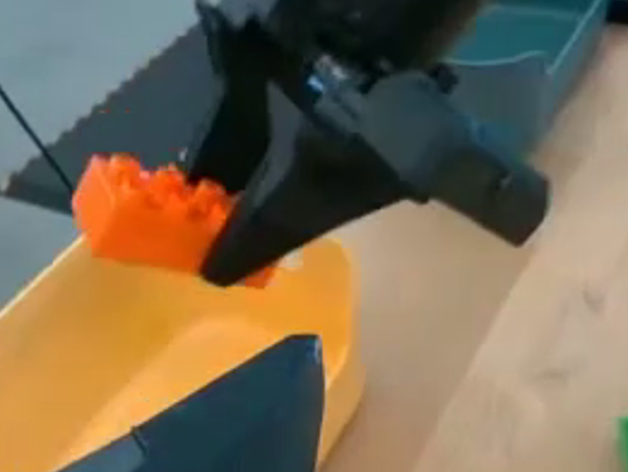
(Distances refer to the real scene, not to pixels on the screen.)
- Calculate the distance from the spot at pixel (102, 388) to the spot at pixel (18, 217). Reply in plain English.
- The actual distance between the spot at pixel (102, 388) and the spot at pixel (18, 217) is close to 68.5 in.
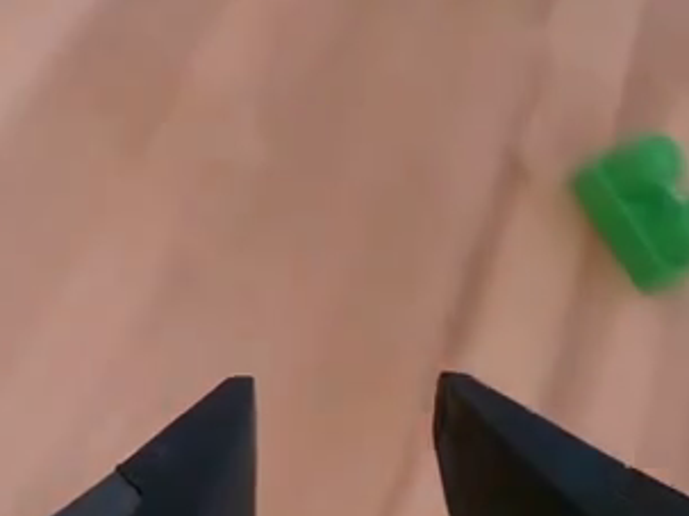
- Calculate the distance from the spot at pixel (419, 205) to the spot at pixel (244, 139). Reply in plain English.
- The actual distance between the spot at pixel (419, 205) and the spot at pixel (244, 139) is close to 3.1 in.
